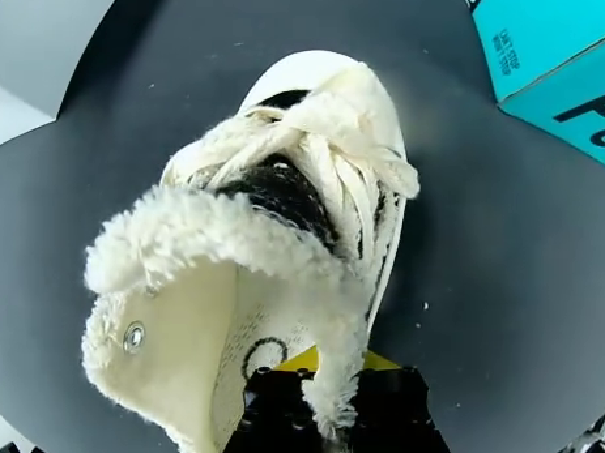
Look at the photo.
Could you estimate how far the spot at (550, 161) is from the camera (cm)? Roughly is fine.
17 cm.
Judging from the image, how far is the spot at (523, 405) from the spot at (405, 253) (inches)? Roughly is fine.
8 in.
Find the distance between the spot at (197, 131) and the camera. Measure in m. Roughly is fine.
0.17 m.
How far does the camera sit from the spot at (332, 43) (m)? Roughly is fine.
0.17 m.
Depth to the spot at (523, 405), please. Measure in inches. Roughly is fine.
6 in.
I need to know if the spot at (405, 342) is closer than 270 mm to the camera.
Yes.
